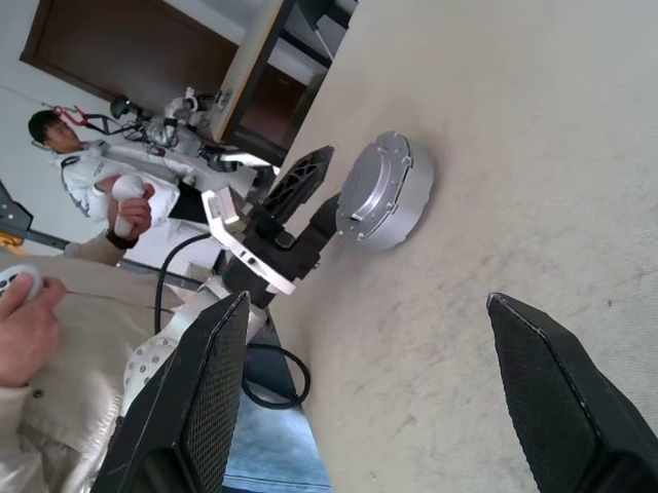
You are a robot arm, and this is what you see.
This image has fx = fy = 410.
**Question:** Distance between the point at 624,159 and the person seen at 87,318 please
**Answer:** roughly 56.9 cm

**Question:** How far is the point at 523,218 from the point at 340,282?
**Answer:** Around 17.6 cm, point to point.

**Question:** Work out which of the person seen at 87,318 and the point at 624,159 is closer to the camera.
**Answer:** It's the point at 624,159.

